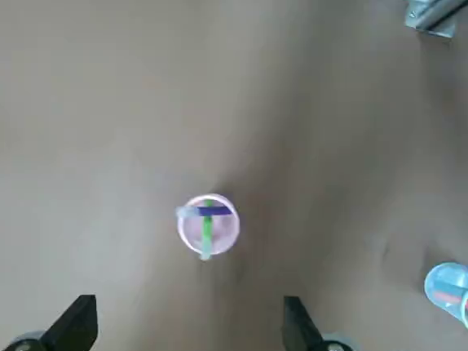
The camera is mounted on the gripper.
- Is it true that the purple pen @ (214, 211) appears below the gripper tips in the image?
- nope
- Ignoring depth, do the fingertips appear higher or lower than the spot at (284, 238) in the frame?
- lower
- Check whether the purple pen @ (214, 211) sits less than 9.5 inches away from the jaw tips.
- nope
